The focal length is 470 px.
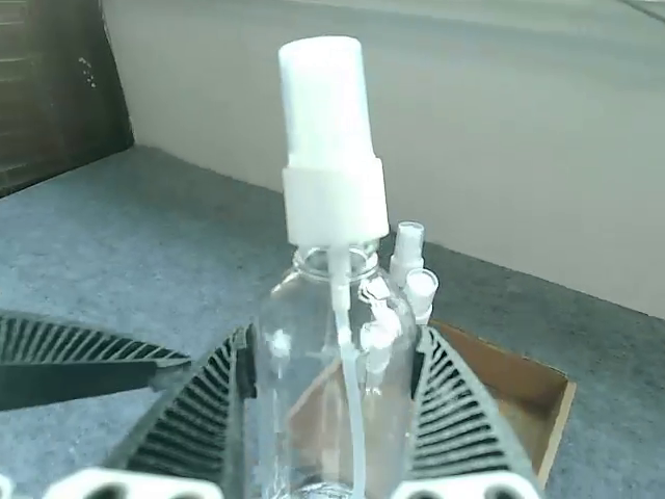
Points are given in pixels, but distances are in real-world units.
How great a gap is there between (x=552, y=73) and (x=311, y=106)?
383 mm

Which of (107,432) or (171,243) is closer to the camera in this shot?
(107,432)

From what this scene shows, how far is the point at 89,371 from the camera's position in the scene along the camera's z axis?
0.13 metres

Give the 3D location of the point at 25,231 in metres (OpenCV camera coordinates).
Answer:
(-0.369, -0.022, 0.543)

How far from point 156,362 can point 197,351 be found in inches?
10.56

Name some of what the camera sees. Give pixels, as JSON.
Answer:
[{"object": "clear bottle", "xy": [317, 416]}]

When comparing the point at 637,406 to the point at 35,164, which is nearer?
the point at 637,406

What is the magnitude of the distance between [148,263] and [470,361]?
341mm

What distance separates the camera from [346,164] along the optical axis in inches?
3.41

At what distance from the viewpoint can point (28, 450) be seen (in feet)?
1.05

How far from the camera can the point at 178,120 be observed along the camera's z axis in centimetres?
67.3

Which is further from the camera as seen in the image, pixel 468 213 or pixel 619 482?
pixel 468 213

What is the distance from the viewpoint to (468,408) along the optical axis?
0.317 feet

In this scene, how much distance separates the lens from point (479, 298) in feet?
1.52

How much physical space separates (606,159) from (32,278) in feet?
1.82

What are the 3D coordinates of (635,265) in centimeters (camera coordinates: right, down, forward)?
(27.0, 1.4, 43.8)

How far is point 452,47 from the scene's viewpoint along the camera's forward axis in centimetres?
42.9

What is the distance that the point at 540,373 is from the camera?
341mm
